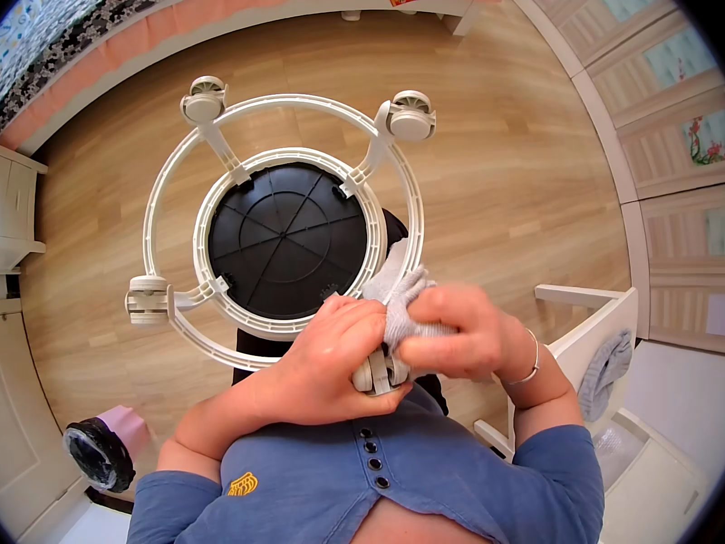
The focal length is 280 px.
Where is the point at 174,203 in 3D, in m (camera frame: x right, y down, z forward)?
(-0.758, -0.280, 0.919)

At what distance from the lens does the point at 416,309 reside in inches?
6.83

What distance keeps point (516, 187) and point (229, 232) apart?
1033mm

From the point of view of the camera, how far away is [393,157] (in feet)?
0.850

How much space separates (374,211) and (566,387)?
0.328 meters

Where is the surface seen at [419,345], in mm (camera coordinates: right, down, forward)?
(33, 42, 154)

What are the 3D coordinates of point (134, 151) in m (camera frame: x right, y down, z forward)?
(-0.852, -0.462, 0.708)

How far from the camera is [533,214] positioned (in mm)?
946

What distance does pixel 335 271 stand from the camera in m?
0.331

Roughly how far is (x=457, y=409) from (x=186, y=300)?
3.436 ft

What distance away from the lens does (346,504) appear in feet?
0.439

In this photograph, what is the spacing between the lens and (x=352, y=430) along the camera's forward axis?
20.9 centimetres

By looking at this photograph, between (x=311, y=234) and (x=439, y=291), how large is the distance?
0.204m

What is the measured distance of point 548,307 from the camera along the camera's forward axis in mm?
1003

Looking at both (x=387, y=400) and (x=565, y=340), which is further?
(x=565, y=340)

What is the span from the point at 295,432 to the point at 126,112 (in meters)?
1.495

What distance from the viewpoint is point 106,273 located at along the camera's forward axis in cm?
67.5

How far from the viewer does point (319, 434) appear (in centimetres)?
20.3

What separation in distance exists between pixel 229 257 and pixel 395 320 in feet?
0.796
